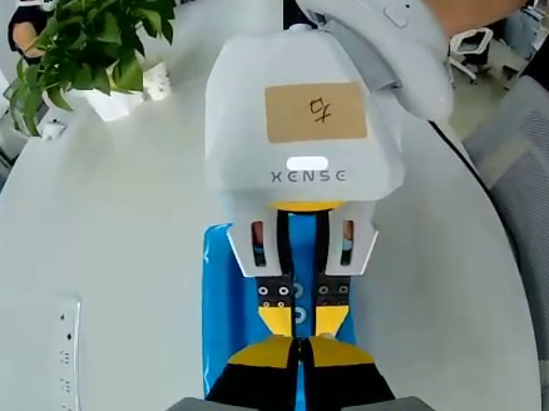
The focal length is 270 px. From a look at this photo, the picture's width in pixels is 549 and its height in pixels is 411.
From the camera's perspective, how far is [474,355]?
17.8cm

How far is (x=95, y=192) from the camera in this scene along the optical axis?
1.230ft

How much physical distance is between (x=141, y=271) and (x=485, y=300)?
0.399 meters

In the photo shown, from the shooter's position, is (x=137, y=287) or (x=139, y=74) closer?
(x=137, y=287)

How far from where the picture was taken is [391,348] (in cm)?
20.4

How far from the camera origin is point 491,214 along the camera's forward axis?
0.256 meters

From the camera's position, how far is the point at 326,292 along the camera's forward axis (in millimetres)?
149

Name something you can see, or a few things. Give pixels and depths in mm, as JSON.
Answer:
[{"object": "container", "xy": [221, 293], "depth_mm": 238}]

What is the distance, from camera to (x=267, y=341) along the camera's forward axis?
4.11 inches

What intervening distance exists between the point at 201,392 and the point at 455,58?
2455 mm

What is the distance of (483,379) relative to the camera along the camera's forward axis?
16.1 centimetres

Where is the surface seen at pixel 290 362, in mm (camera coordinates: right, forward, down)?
(5, 85, 58)

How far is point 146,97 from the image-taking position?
0.498 metres

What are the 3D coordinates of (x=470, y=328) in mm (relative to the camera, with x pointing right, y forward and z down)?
(199, 194, 126)

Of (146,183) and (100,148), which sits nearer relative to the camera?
(146,183)

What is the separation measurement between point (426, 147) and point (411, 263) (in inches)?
7.20

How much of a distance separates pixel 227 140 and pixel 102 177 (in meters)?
0.435

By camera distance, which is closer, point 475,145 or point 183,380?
point 183,380
